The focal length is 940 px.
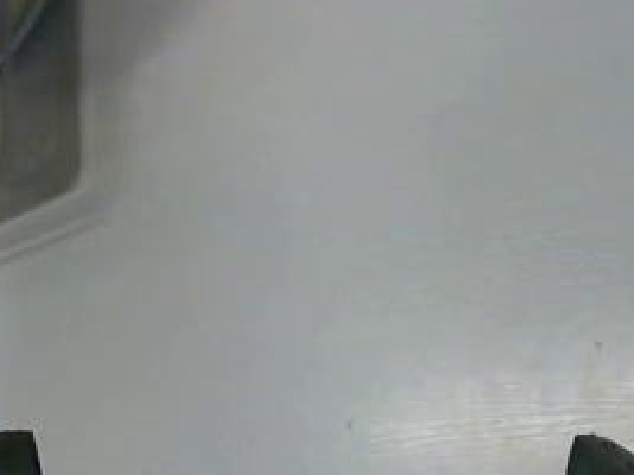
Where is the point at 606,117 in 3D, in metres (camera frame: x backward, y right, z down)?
(-0.454, 0.140, -0.057)

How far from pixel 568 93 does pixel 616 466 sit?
0.37 meters

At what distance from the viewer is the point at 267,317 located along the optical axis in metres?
0.56

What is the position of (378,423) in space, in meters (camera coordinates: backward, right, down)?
(-0.496, 0.033, 0.101)

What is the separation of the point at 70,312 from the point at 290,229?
0.20m

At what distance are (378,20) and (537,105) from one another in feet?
0.40

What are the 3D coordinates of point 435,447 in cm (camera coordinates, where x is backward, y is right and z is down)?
(-47.3, 6.1, 10.9)

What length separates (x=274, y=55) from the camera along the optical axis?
0.60 meters

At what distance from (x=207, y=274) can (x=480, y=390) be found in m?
0.21

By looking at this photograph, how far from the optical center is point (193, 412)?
58.0 centimetres

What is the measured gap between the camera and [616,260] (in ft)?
1.43

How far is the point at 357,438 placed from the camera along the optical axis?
503mm

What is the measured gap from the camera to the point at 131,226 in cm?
64.8

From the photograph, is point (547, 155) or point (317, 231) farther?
point (317, 231)

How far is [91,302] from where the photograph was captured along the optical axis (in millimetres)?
660

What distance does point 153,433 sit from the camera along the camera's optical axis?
599mm

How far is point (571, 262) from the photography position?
450 millimetres

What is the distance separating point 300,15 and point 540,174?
0.20 metres

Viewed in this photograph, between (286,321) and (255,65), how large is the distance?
0.554 feet
